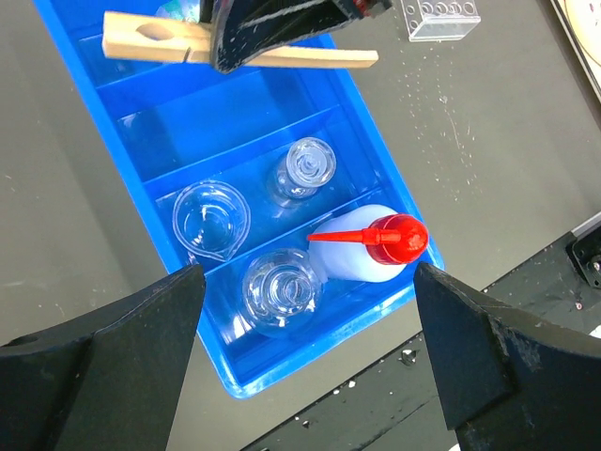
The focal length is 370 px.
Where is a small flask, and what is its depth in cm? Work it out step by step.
Location: (307, 166)
Opposite edges: (284, 156), (318, 189)
Apparent size = √((318 - 284)² + (189 - 156)²) = 47 px
Physical size ≈ 3.5 cm
Distance from the camera = focal length · physical size / apparent size = 370 · 3.5 / 47 = 27.6 cm
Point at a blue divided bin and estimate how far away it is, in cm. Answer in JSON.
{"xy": [180, 126], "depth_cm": 34.7}
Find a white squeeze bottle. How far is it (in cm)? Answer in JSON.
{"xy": [366, 244], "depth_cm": 22.8}
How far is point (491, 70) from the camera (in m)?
0.46
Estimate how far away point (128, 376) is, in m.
0.09
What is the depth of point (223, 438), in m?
0.33
